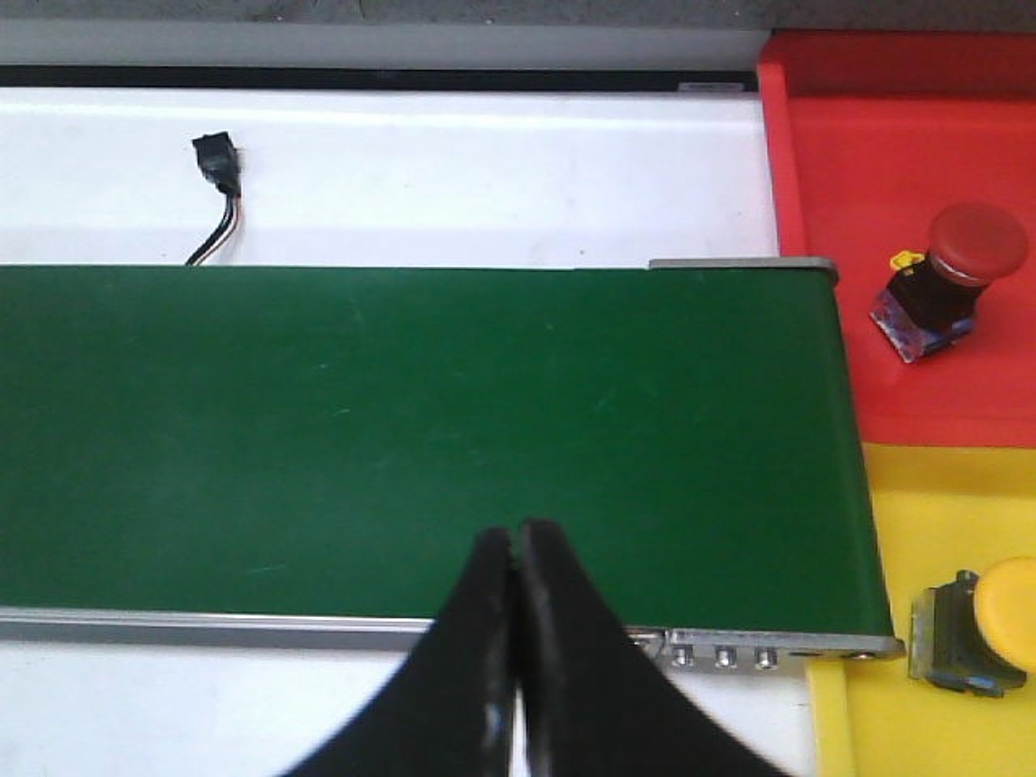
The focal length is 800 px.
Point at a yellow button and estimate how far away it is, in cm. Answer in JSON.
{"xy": [1006, 591], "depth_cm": 26.8}
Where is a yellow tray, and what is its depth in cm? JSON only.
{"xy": [955, 509], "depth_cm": 35.5}
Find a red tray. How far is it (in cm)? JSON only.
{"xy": [891, 125], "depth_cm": 45.8}
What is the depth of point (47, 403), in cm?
32.5
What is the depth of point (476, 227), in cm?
44.1
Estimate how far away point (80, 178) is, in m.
0.471
